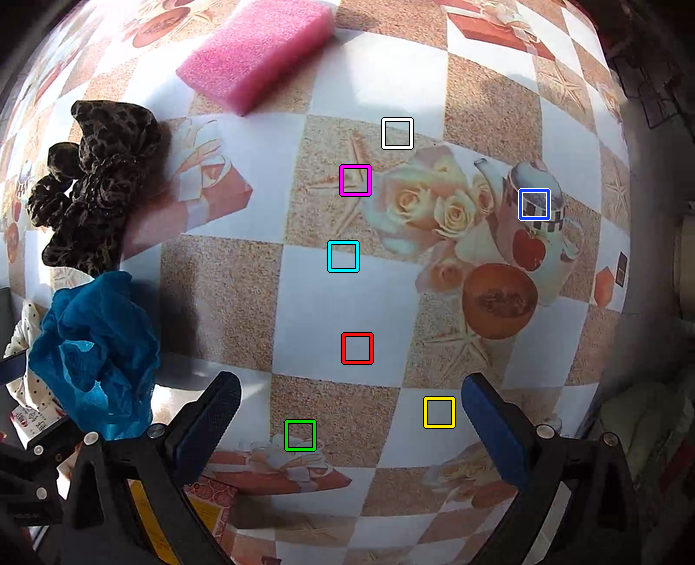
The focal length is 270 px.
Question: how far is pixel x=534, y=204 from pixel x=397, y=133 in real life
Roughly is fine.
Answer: ~82 mm

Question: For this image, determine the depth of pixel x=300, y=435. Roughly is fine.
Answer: ~131 mm

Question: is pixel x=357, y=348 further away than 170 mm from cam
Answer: no

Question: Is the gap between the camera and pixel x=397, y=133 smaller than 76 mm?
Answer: no

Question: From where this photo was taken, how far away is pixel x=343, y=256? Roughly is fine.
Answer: ~114 mm

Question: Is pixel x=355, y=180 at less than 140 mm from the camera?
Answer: yes

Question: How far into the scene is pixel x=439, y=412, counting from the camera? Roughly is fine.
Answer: ~133 mm

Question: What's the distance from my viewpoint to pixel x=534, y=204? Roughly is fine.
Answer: ~113 mm

